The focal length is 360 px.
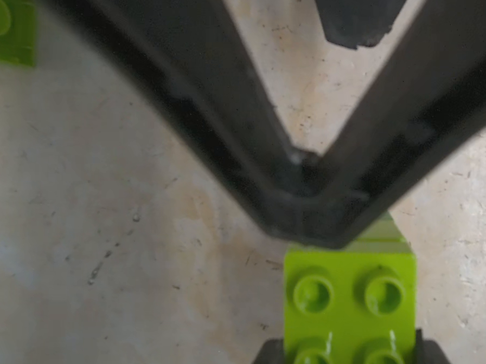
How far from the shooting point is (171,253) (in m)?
0.17

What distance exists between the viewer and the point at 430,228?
14.0 cm

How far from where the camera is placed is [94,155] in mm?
165

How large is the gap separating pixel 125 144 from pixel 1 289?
7.5 cm

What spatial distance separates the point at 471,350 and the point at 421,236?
52mm

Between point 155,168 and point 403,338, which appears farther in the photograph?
point 155,168

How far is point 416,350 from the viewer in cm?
8.1

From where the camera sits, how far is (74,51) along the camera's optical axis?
0.16m

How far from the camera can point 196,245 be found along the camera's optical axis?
6.37 inches

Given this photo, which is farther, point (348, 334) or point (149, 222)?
point (149, 222)

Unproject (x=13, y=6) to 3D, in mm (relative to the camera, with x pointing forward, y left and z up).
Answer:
(154, 80, 61)

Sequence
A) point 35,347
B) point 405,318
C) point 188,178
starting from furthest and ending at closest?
point 35,347
point 188,178
point 405,318

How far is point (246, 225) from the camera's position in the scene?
0.16 metres

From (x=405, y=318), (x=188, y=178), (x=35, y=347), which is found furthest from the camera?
(x=35, y=347)

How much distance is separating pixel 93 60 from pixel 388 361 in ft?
0.48

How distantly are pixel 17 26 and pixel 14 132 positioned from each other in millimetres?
38

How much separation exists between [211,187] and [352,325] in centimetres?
8.8

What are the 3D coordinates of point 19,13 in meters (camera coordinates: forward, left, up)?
(0.157, 0.079, 0.060)

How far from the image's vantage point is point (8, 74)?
6.61 inches

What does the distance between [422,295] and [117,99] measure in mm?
145

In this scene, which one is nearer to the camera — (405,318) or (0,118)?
(405,318)

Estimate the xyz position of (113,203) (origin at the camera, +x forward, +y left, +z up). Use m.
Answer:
(0.167, 0.049, -0.007)

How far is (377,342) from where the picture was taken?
7.8 centimetres
